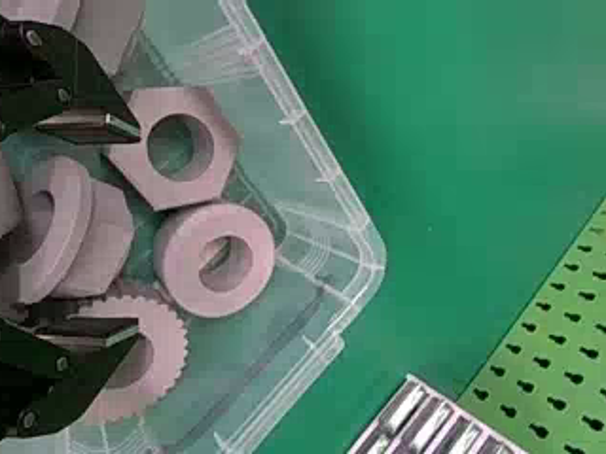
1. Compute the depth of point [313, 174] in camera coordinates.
0.286 meters
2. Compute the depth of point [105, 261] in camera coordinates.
0.270 meters
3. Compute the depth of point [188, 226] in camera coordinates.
0.322 meters
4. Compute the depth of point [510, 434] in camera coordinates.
0.600 meters
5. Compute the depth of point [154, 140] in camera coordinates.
0.345 meters
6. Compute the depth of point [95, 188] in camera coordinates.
0.278 meters
